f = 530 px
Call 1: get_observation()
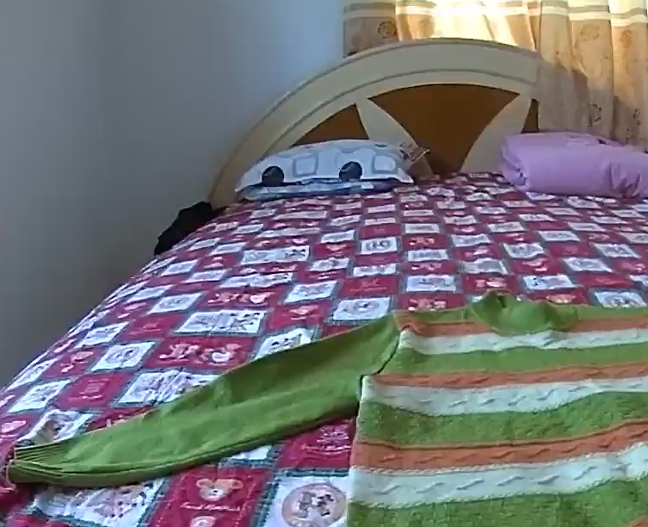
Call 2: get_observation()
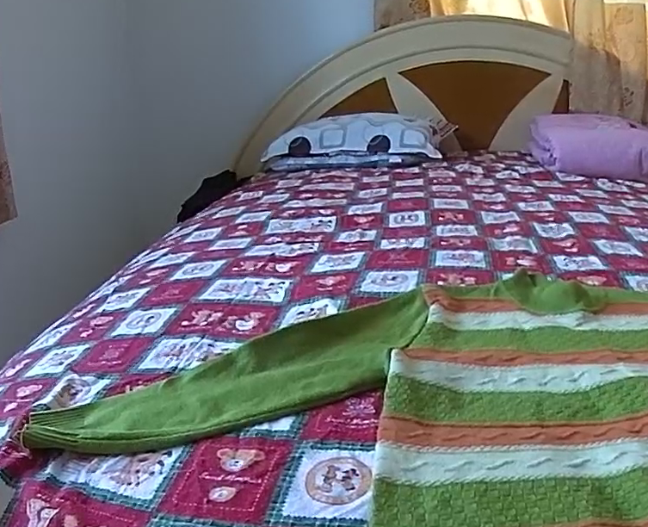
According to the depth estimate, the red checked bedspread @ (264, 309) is 70.3 cm from the camera.
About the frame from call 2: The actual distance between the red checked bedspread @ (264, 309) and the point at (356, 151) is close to 112.3 cm.
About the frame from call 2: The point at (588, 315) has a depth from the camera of 56.2 cm.
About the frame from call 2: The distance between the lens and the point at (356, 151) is 172.7 cm.
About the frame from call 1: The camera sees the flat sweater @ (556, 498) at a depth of 32.7 cm.
